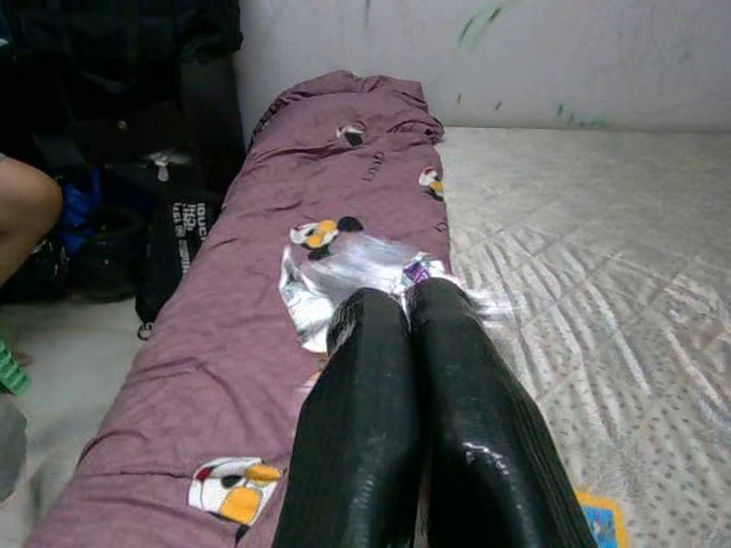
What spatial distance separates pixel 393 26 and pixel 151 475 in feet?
3.956

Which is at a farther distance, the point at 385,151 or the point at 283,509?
the point at 385,151

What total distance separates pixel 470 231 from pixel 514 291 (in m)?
0.186

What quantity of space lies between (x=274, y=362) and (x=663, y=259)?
0.677 meters

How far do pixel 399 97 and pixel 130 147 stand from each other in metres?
0.684

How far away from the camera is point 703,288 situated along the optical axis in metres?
0.727

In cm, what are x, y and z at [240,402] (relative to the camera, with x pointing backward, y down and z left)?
(-50.8, 14.4, 13.7)

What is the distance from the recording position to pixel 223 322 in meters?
0.624

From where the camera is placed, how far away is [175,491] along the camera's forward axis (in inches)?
16.72

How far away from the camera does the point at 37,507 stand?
0.831m

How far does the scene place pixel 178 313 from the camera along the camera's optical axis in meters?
0.649

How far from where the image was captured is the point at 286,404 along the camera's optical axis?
0.504 meters

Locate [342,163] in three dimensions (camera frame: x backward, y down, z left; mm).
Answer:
(-1029, -240, 51)

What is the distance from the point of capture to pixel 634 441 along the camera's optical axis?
19.71 inches

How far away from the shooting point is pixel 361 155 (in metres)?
1.059

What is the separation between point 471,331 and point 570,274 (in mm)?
751

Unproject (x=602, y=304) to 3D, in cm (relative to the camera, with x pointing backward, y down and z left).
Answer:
(-69.3, 4.9, -35.7)

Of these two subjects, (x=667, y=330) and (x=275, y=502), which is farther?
(x=667, y=330)

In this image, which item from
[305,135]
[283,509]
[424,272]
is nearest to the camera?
[283,509]

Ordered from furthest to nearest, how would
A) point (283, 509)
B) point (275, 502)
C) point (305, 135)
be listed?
point (305, 135), point (275, 502), point (283, 509)

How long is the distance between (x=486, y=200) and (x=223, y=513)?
2.519 ft

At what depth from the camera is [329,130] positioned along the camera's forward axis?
111.2cm

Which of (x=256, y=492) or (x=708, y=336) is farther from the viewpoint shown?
(x=708, y=336)
